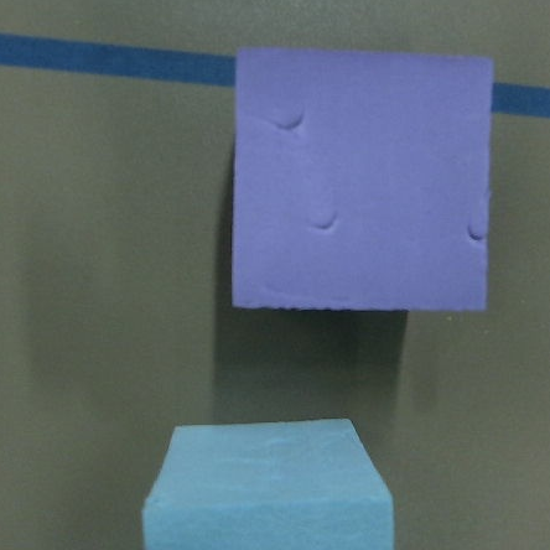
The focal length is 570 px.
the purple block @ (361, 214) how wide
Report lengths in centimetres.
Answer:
about 7.0 cm
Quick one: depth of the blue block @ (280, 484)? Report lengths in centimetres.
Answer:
about 15.9 cm
